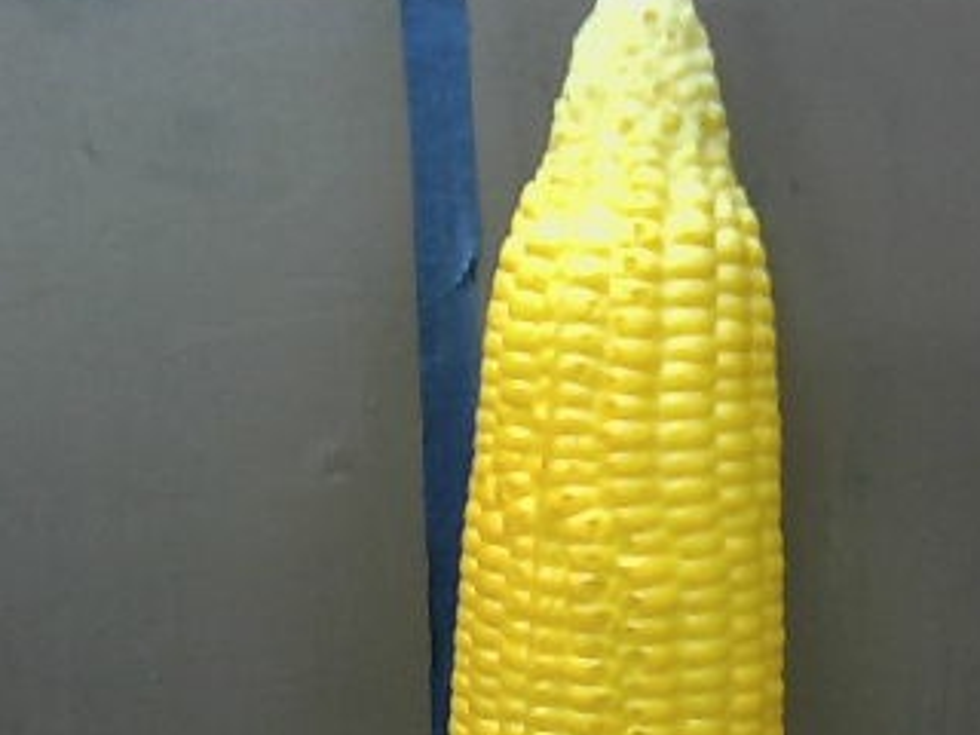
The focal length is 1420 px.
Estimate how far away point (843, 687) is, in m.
0.236
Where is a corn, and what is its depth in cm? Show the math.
Location: (614, 721)
Opposite edges: (461, 580), (783, 590)
Apparent size = sqrt((783 - 461)^2 + (590 - 580)^2) = 322 px
Actual size: about 4.6 cm
Depth = focal length * actual size / apparent size = 1420 * 4.6 / 322 = 20.3 cm
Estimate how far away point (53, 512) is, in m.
0.246
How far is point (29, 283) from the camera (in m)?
0.237
